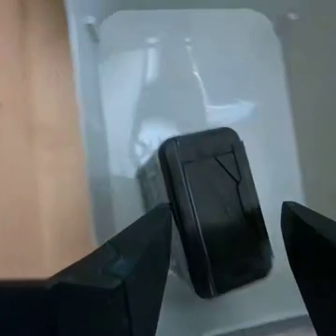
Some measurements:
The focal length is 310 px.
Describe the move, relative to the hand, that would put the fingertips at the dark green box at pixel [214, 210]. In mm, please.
left: 4 / up: 4 / back: 0

